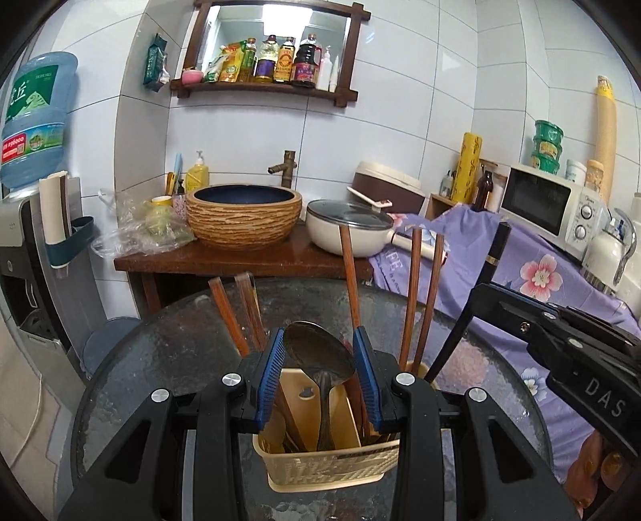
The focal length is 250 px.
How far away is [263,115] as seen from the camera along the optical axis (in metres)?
0.841

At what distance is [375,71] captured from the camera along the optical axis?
2.670 ft

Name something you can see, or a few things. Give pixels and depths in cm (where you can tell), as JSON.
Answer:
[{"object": "metal spoon", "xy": [318, 357], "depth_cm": 11.9}, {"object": "lidded cream pan", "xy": [352, 229]}, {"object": "caddy", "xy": [332, 467], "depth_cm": 13.6}, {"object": "woven basin", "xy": [244, 221], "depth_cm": 61.3}, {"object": "black chopstick", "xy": [461, 326], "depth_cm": 12.4}, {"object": "wooden counter", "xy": [192, 261], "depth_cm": 59.9}]

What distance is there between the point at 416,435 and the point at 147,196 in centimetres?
100.4

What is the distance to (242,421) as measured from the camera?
6.5 cm

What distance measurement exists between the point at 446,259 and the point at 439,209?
0.579 meters

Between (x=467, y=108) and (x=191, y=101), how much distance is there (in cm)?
136.1

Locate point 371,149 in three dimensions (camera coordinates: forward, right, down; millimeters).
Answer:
(997, 233, -539)

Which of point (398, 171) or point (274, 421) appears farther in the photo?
point (398, 171)

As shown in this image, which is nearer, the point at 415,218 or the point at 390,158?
the point at 415,218

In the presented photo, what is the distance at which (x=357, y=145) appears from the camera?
0.978 metres

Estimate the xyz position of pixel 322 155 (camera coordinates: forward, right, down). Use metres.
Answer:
(0.975, 0.011, -0.488)

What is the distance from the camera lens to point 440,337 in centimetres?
46.4

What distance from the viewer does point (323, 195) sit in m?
1.059

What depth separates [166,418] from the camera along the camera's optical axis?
55 millimetres

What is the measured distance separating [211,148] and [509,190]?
1.253m

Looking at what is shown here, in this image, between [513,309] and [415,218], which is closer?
[513,309]

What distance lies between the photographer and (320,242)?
28.88 inches
